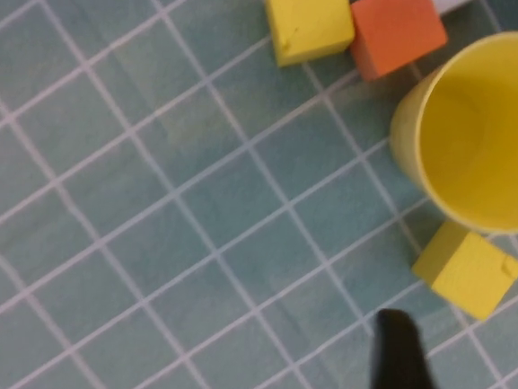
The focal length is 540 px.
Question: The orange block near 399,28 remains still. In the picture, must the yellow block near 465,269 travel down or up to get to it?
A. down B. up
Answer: B. up

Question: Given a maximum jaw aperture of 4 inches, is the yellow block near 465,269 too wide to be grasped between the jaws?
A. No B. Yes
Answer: A. No

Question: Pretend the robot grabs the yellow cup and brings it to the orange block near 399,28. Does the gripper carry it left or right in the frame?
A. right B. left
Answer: B. left

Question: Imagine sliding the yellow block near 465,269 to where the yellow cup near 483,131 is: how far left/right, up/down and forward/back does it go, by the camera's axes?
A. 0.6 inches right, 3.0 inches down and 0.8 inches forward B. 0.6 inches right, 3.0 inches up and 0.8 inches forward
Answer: B. 0.6 inches right, 3.0 inches up and 0.8 inches forward

